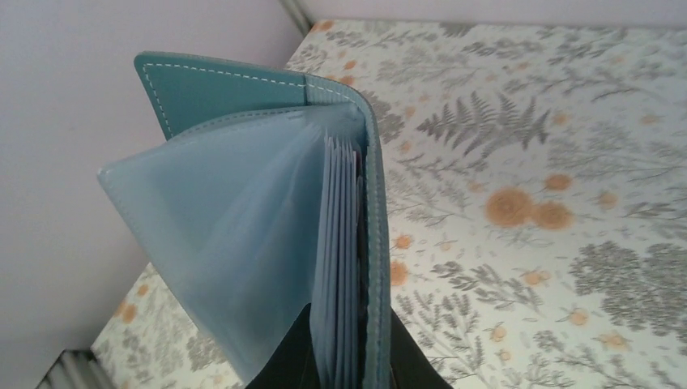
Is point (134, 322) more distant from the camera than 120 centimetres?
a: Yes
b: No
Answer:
b
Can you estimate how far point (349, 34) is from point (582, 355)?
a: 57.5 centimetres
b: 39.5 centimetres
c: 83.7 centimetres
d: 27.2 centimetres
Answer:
a
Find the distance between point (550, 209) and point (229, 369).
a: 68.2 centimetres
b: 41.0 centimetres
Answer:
b
